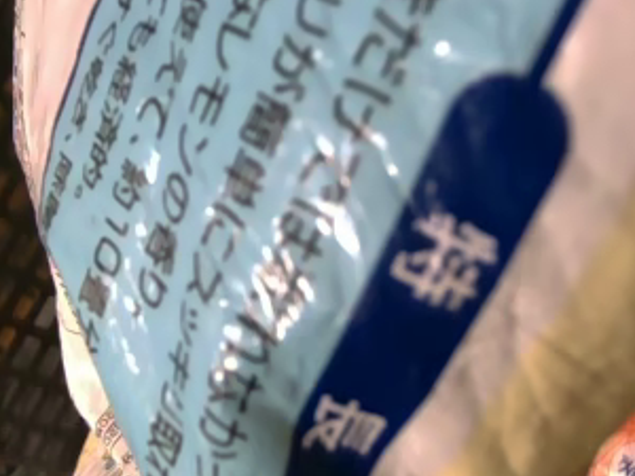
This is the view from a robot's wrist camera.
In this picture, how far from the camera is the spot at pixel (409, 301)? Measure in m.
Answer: Its depth is about 0.058m.
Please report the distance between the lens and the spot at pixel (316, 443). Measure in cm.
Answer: The spot at pixel (316, 443) sits about 6.2cm away.
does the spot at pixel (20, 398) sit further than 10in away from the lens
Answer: Yes.
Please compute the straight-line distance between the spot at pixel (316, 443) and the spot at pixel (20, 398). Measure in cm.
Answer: Close to 54.4cm.
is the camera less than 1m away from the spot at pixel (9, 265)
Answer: Yes.
